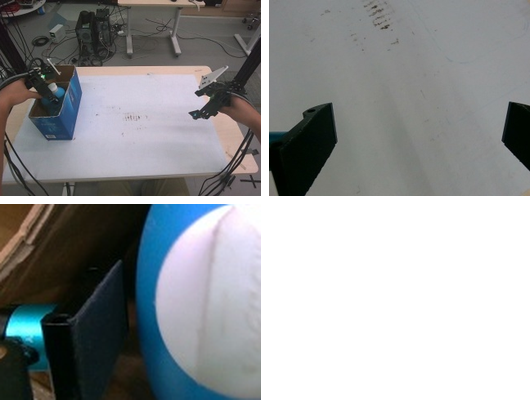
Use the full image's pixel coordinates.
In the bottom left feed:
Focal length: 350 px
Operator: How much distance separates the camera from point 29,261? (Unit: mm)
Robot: 100 mm
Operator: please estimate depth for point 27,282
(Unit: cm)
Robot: 11.1 cm
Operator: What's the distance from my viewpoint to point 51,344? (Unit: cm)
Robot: 7.6 cm
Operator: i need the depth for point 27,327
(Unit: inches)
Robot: 3.2 in
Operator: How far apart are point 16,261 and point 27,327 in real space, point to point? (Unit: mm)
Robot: 23 mm
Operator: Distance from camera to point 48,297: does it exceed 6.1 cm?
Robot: yes
